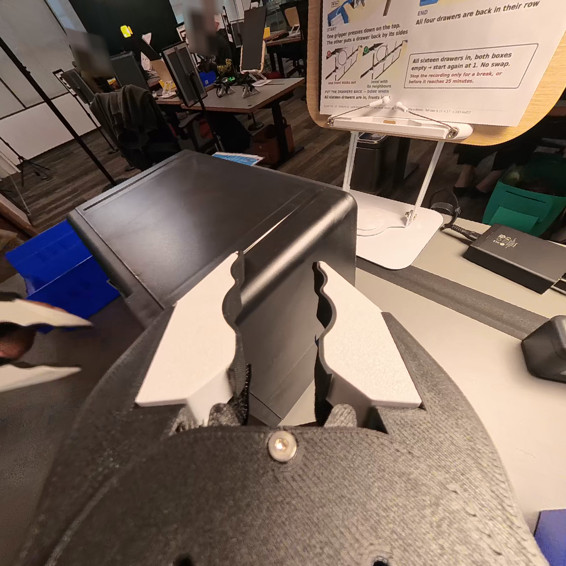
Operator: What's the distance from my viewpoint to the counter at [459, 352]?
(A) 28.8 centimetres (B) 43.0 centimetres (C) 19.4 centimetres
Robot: A
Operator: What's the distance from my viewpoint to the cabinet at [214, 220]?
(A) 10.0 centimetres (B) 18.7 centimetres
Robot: B
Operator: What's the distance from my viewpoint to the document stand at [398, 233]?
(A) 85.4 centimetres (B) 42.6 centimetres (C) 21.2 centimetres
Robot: B
